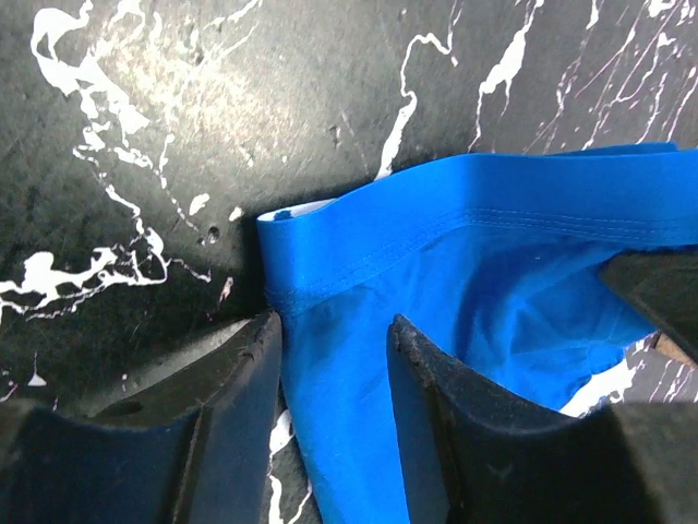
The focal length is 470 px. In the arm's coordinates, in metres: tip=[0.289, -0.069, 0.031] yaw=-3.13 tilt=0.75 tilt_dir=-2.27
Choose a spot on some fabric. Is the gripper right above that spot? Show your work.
Fabric: pixel (468, 245)
Where the gripper would land: (317, 312)
Offset right in the picture ≈ 0.066 m
Offset up in the picture ≈ 0.013 m
Picture right, in the arm's axes = (cos(yaw), sin(yaw)) = (cos(-3.13), sin(-3.13)) = (-1.000, -0.012)
Picture up, in the arm's axes = (-sin(yaw), cos(yaw)) = (0.012, -1.000)
Move = offset right * picture right + offset up * picture up = 0.066 * (-1.000, -0.012) + 0.013 * (0.012, -1.000) = (-0.066, -0.014) m
Goal = tip + move = (0.289, -0.069) + (-0.066, -0.014) = (0.223, -0.083) m
Distance to move = sqrt((-0.066)^2 + (-0.014)^2) = 0.067 m
Lined up (within 0.02 m)? 0.067 >= 0.02, so no
